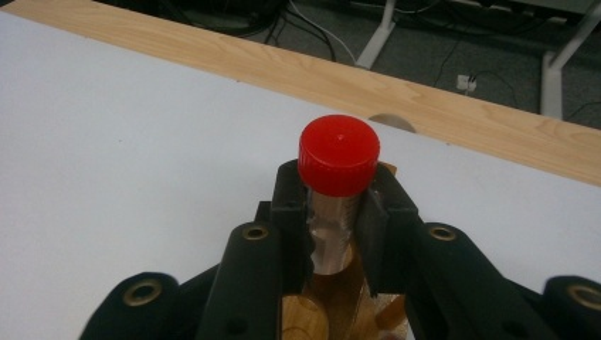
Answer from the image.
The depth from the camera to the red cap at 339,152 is 6.5 cm.
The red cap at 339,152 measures 1.7 cm across.
